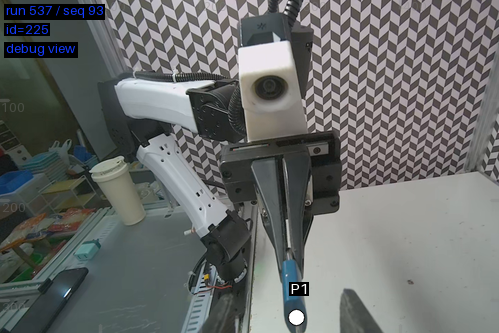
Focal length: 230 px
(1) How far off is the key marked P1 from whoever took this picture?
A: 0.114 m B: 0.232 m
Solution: A
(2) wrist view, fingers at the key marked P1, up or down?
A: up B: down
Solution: B
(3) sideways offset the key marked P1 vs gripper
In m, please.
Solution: 0.008 m right.
